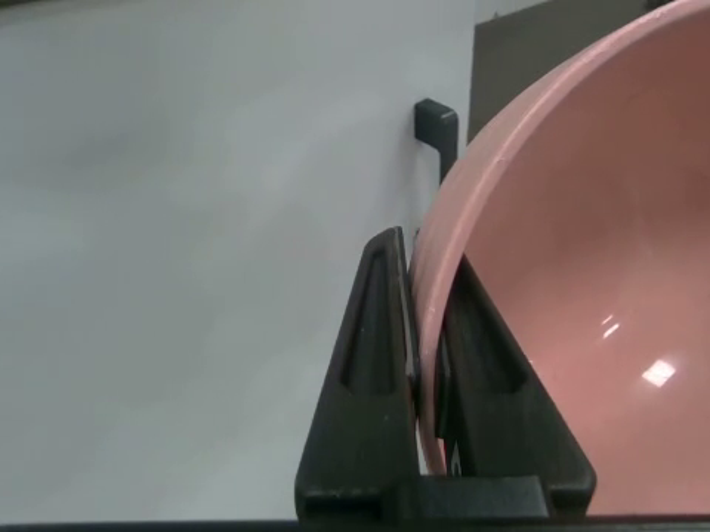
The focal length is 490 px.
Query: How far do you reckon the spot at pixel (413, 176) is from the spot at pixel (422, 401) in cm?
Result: 21.1
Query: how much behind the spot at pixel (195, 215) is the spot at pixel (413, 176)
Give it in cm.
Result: 7.4
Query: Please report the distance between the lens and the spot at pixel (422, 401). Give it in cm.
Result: 8.4
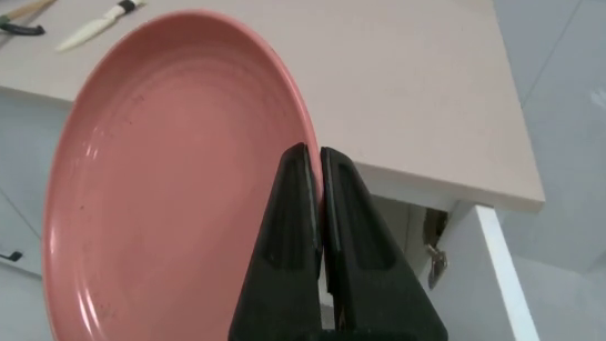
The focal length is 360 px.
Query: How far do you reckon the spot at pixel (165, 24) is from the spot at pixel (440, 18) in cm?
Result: 61.9
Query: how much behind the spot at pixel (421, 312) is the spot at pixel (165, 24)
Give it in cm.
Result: 7.7
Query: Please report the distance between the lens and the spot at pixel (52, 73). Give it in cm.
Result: 48.4
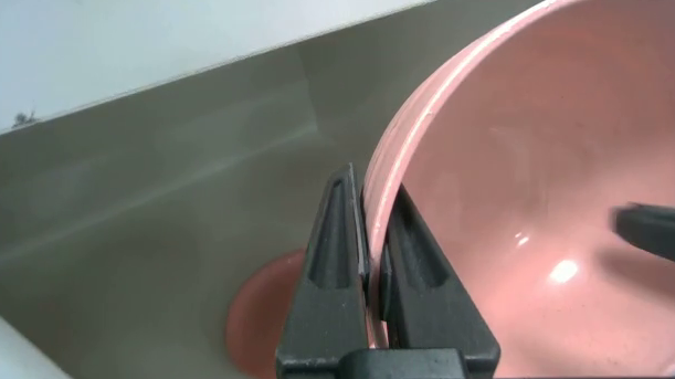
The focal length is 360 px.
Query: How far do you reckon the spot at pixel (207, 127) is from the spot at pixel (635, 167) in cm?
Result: 54.2
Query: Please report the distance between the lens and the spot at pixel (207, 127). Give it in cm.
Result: 56.8
